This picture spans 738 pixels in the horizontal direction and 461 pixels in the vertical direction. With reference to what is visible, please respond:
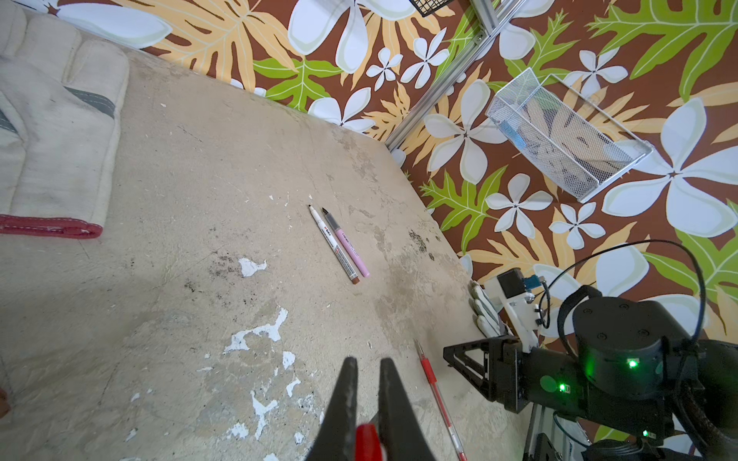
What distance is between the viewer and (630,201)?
1.727 ft

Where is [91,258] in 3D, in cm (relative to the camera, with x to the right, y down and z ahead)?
(-21.0, 2.2, 19.6)

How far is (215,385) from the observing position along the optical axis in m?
0.20

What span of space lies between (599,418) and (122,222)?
466 mm

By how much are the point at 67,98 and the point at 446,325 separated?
0.55 m

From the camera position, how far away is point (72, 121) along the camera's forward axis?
226mm

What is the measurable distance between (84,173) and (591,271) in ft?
2.69

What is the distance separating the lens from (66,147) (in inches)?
8.42

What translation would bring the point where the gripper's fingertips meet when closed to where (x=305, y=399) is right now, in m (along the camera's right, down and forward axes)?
(-0.058, 0.099, 0.145)

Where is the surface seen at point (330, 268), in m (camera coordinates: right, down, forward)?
(-0.050, 0.052, 0.355)

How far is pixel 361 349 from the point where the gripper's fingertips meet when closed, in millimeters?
236

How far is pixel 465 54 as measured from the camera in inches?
27.93

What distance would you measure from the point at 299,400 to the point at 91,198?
23.5 cm

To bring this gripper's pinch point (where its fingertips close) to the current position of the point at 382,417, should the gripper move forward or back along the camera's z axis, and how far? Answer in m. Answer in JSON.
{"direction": "back", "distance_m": 0.020}

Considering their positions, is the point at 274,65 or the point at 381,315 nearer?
the point at 381,315

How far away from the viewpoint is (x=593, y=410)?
0.25 metres

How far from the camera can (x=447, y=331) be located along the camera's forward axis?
1.497ft

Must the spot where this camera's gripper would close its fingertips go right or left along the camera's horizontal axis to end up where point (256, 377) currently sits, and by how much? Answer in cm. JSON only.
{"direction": "left", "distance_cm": 9.6}

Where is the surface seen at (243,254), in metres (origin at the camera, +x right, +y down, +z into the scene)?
(-0.134, 0.028, 0.281)

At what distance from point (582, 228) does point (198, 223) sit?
72.2 centimetres

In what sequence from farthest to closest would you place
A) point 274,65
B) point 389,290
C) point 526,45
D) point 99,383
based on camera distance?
point 526,45
point 274,65
point 389,290
point 99,383

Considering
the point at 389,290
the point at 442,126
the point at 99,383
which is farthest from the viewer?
the point at 442,126

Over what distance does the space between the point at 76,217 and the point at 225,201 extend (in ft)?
0.41

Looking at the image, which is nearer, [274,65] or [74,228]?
[74,228]

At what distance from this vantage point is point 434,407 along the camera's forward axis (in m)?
0.34

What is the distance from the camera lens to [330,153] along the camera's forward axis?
54.2 cm
